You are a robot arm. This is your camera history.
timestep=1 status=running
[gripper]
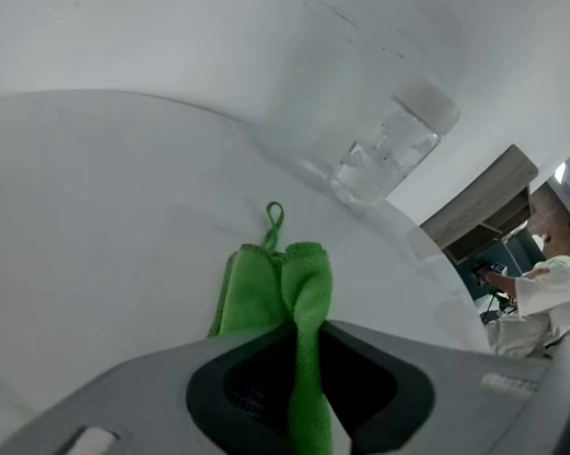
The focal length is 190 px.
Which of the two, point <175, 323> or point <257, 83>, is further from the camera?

Point <257, 83>, by depth.

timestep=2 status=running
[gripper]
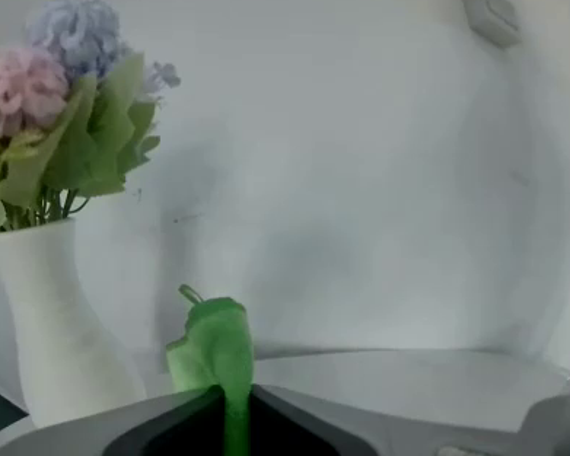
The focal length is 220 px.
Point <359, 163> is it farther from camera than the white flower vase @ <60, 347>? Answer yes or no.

yes

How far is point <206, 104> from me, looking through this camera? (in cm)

Looks like 25.4 centimetres.

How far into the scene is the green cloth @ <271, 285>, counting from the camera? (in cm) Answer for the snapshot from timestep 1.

Maybe 11.1 centimetres.

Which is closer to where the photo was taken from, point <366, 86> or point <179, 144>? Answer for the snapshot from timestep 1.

Going with point <179, 144>.

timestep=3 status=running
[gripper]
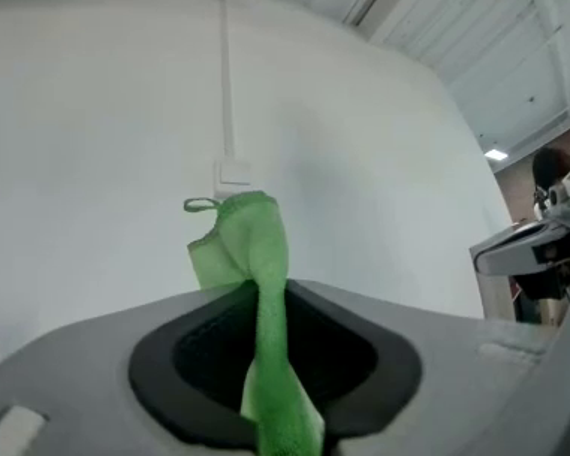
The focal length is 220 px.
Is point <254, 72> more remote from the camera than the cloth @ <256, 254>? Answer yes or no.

yes

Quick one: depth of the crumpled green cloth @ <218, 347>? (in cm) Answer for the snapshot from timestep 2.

The depth is 9.1 centimetres.

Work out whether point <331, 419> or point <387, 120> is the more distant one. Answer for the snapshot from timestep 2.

It would be point <387, 120>.

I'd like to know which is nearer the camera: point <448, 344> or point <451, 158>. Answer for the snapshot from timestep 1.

Point <448, 344>.

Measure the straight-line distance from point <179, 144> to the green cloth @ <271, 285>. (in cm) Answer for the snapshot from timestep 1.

That's roughly 16.6 centimetres.

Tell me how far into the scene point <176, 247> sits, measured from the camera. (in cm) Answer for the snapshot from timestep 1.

Maybe 12.0 centimetres.

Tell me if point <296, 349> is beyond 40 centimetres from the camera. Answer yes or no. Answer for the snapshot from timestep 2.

no

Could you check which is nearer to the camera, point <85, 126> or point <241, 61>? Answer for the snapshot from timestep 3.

Looks like point <85, 126>.

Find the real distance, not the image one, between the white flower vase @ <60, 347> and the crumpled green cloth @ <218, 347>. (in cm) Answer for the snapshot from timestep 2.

Approximately 10.2 centimetres.

